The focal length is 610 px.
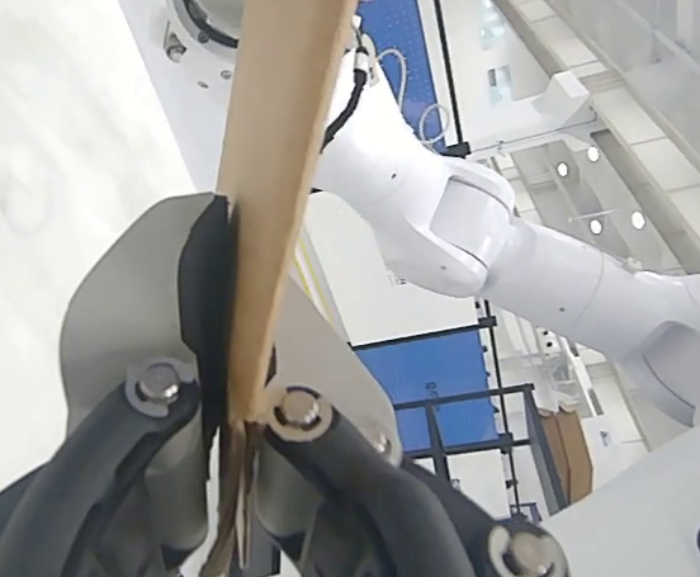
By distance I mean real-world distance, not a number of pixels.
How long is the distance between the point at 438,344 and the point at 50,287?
3.768m

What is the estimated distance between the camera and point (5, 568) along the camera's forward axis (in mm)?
61

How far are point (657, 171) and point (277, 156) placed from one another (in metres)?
5.997

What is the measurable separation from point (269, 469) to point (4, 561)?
38mm

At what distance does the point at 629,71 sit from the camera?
5.685 meters

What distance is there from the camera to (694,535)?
1.491 ft

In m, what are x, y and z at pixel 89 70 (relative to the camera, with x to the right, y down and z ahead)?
(-0.231, -0.196, 0.504)

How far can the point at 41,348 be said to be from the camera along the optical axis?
0.377m

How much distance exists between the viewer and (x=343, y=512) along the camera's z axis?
81mm

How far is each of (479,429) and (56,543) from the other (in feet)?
11.275

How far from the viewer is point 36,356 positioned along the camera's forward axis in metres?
0.370

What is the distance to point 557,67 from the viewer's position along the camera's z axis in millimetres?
6077

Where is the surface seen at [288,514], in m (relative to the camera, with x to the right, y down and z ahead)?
(-0.009, 0.033, 0.090)

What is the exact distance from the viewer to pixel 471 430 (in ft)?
10.999

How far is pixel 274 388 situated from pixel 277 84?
49 mm

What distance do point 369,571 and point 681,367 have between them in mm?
565

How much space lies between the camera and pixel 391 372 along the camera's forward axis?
13.506 feet

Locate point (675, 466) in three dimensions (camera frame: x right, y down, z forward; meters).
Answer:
(0.239, 0.131, 0.500)
